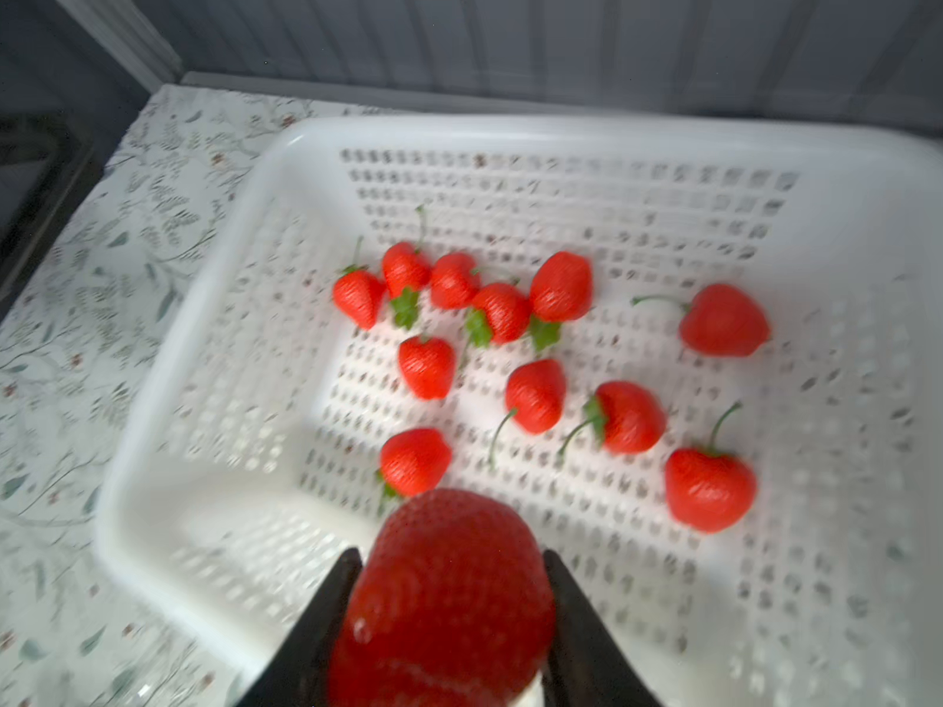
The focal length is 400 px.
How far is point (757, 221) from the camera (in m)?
0.198
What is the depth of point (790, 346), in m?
0.230
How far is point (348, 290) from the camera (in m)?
0.291
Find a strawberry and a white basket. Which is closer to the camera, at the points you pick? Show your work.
Strawberry: at (445, 637), depth ≈ 6.6 cm
White basket: at (249, 423), depth ≈ 26.3 cm
Comparison: 6.6 < 26.3
Closer: strawberry
